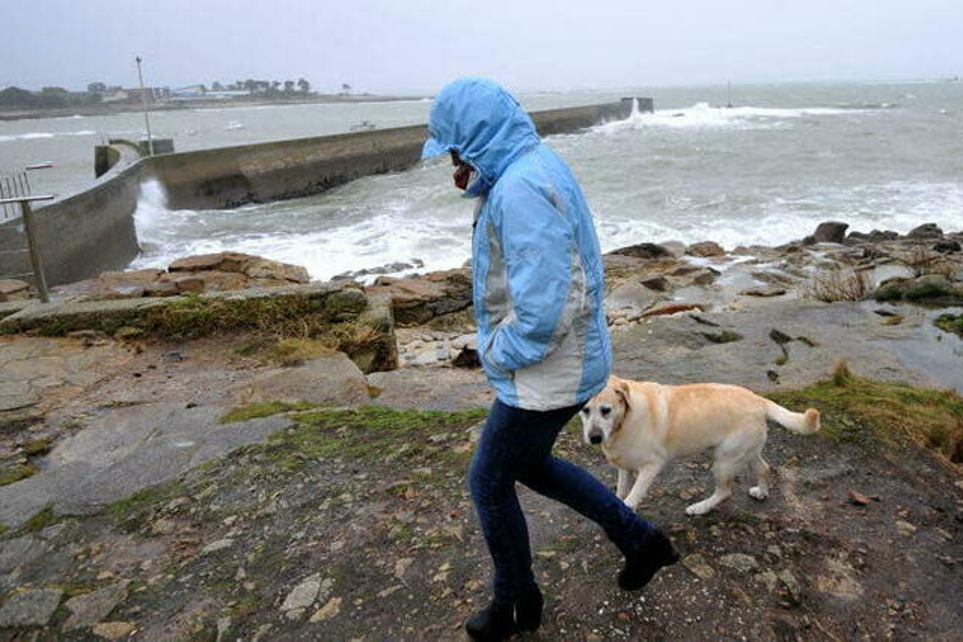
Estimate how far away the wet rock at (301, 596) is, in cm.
298.6
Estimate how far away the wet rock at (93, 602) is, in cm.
298.2
